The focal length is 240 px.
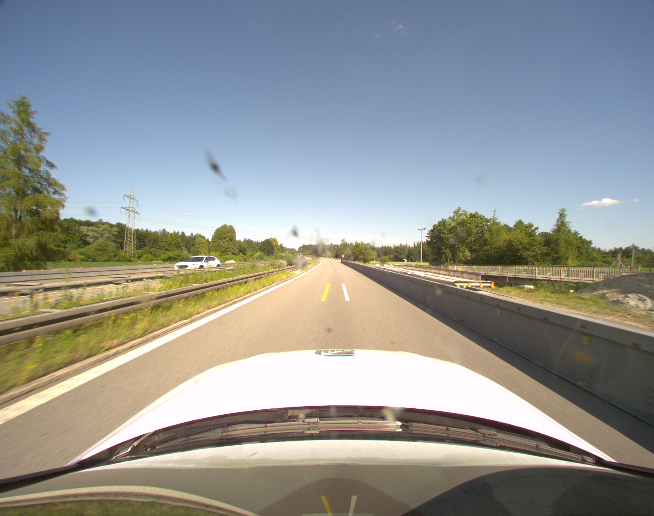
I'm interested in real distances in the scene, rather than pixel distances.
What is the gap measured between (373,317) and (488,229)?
169ft

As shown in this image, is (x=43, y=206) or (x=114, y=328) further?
(x=43, y=206)

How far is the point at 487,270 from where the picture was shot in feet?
90.2

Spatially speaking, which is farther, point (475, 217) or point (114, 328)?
point (475, 217)

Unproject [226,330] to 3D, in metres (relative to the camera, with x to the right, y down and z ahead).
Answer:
(-2.32, 1.61, 5.41)

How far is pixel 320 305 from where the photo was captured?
8008 millimetres

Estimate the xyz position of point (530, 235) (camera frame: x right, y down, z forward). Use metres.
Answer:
(31.42, -3.23, 38.61)

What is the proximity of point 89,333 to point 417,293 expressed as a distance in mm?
8704

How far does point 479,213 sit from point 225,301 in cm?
5567

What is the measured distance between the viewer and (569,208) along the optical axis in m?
34.2

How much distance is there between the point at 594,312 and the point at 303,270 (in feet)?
78.5

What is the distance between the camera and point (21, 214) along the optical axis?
55.5 feet

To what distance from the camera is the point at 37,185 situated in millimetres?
17426

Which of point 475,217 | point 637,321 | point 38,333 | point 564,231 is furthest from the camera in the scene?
point 475,217

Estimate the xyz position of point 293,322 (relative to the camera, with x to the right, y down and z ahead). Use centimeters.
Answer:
(-93, 156, 591)

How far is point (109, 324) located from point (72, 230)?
2237 centimetres

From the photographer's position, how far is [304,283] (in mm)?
15439

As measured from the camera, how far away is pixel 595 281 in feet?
28.5

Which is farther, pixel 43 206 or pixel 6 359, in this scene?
pixel 43 206

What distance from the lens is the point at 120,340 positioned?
429 centimetres

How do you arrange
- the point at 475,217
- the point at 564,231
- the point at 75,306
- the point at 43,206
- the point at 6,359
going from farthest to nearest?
the point at 475,217, the point at 564,231, the point at 43,206, the point at 75,306, the point at 6,359

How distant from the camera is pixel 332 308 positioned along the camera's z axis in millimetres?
7481

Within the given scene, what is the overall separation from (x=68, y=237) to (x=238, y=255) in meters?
33.2
